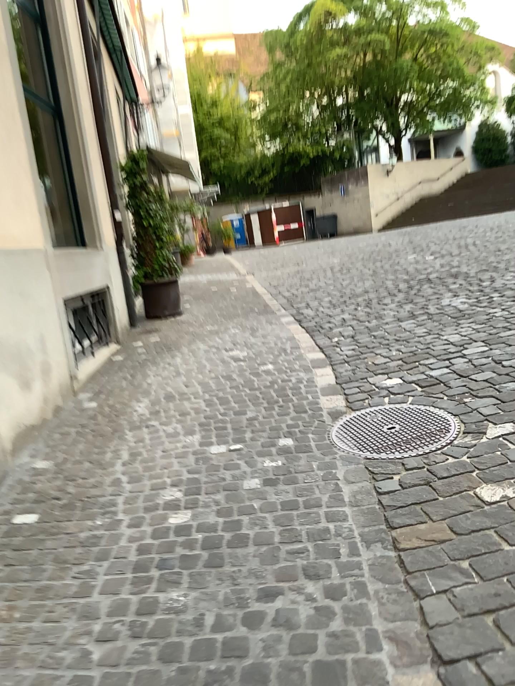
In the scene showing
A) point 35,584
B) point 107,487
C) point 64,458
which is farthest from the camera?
point 64,458

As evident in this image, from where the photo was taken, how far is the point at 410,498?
2.53m

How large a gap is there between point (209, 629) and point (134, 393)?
8.70 feet

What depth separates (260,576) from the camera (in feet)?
7.00

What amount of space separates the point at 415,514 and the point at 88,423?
232 centimetres

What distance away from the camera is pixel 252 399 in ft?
13.1

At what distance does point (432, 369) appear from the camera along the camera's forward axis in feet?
13.3

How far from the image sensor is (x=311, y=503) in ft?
8.48

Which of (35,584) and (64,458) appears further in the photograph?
(64,458)

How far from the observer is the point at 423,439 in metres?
3.07

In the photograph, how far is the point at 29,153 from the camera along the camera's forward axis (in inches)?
158

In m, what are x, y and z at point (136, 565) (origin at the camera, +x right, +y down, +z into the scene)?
(-0.48, 0.89, 2.28)

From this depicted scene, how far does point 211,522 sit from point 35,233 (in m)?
2.52

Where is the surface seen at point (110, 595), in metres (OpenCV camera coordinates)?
(-0.55, 0.95, 2.13)

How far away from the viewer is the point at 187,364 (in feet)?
16.4

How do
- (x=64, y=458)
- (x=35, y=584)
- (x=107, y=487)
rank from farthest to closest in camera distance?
(x=64, y=458) → (x=107, y=487) → (x=35, y=584)

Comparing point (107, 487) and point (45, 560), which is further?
point (107, 487)

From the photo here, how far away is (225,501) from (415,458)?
0.98m

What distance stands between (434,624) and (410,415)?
5.48ft

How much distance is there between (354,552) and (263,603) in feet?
1.42

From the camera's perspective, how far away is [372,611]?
6.22 ft

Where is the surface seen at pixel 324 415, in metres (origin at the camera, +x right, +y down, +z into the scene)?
(0.42, 0.47, 3.62)
